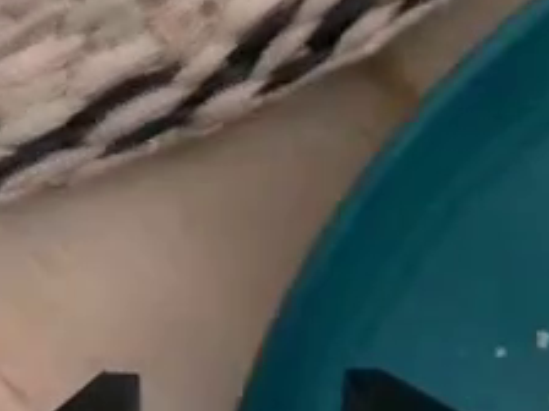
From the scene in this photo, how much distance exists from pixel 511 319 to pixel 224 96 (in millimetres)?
57

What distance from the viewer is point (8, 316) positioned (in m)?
0.113

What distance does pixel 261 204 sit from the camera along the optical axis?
0.376 feet

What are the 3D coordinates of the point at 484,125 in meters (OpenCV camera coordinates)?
(0.029, -0.011, 0.119)

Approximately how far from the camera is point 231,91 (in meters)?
0.108

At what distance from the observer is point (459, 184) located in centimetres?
12.2

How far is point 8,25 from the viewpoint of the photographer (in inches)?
4.01

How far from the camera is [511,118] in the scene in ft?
0.395

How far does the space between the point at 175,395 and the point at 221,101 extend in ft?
0.146

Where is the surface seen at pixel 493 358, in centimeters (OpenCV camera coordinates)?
(3.4, 2.4, 12.7)

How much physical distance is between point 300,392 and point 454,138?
4.4 centimetres

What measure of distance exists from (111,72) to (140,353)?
0.042 metres

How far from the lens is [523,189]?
0.125 m

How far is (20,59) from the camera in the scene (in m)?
0.103

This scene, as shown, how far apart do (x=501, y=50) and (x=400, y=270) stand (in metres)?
0.034

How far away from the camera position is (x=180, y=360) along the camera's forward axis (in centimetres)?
11.7

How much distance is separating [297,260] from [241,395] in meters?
0.022

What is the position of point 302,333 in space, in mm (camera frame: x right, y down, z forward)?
(4, 19, 118)
